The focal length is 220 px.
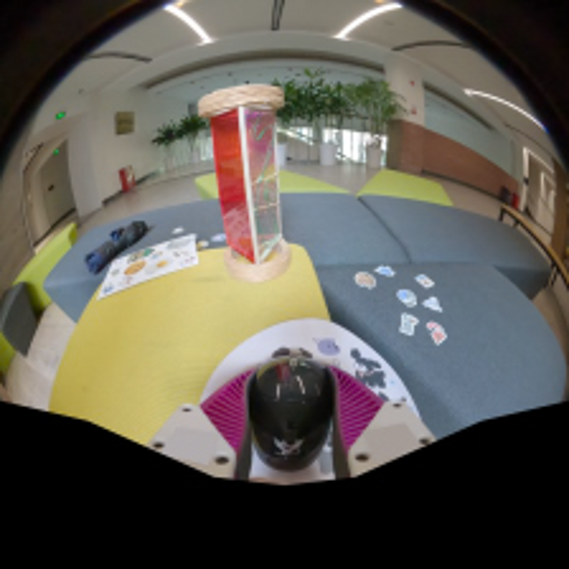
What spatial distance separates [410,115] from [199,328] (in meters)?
4.796

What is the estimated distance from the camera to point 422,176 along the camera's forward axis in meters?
3.389

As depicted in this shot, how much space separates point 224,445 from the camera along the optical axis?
69 millimetres

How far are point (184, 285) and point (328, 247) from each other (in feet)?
1.018

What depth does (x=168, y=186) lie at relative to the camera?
10.759 feet

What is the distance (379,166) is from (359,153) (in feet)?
1.919

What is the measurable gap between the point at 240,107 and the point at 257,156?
0.213ft

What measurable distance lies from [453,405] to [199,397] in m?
0.304

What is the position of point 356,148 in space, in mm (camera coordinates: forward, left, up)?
(3806, -1491, 2803)

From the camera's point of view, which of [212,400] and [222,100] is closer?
[212,400]

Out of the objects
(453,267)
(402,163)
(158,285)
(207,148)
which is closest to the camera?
(158,285)

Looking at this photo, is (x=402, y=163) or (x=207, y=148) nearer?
(x=402, y=163)

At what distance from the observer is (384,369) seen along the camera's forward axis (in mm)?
217

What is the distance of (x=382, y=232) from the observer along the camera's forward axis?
0.541 meters

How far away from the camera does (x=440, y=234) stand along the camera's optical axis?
541mm

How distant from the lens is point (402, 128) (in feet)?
9.659

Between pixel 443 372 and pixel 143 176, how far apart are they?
253.43 inches

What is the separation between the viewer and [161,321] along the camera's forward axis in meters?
0.254

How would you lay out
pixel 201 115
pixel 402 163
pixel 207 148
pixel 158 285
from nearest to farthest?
pixel 201 115 → pixel 158 285 → pixel 402 163 → pixel 207 148

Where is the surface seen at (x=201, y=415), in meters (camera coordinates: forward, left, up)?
(0.088, 0.040, -0.063)

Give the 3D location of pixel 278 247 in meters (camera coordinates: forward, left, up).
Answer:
(0.326, 0.010, 0.054)

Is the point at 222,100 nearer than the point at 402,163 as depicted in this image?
Yes

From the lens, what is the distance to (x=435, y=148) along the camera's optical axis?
3251mm
